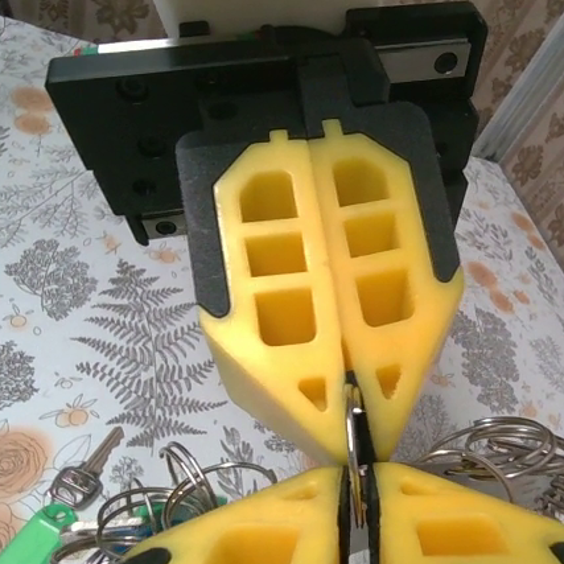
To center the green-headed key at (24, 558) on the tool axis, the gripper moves 16.5 centimetres to the left and 15.8 centimetres down.
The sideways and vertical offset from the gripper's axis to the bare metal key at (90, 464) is 15.3 centimetres to the left and 14.6 centimetres down.
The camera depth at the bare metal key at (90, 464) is 29.9 centimetres.
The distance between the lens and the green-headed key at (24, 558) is 25.7 centimetres.
